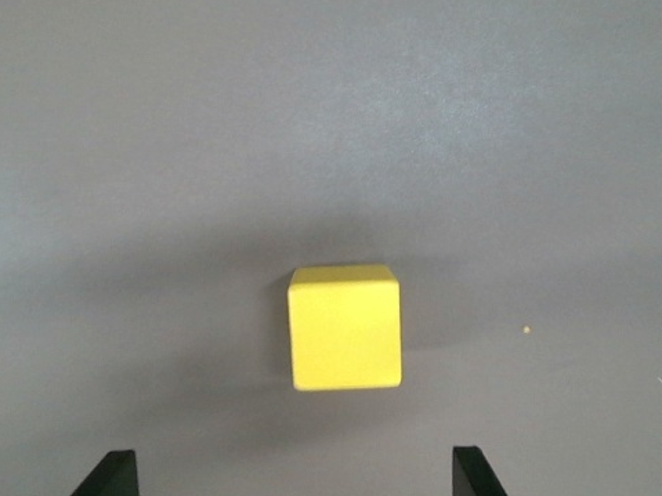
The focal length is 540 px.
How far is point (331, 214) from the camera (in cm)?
27.8
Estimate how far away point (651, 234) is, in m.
0.28
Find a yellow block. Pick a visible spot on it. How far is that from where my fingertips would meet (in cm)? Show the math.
Where the fingertips would meet: pixel (295, 457), depth ≈ 16.4 cm
Yellow block: pixel (343, 328), depth ≈ 24.5 cm
Forward = object depth - fingertip depth = 24.5 - 16.4 = 8.1 cm
Right of the fingertips ≈ 1.7 cm
Down from the fingertips ≈ -3.0 cm
Total distance = √(forward² + right² + down²) = √(8.1² + 1.7² + (-3.0)²) = 8.8 cm
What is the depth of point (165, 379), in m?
0.29
